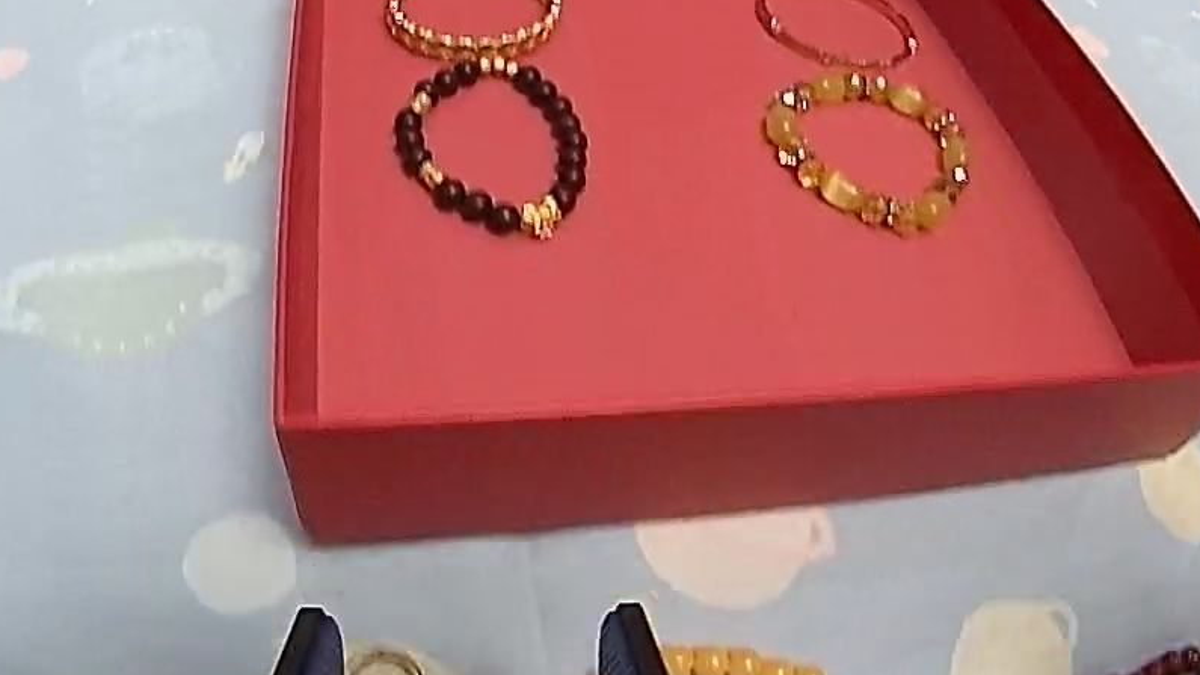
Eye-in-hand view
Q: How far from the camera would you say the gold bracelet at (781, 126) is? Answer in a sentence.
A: The photo places the gold bracelet at (781, 126) at a depth of 10.4 inches.
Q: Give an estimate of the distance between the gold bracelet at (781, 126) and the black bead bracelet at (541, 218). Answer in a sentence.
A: From the gold bracelet at (781, 126) to the black bead bracelet at (541, 218) it is 3.5 inches.
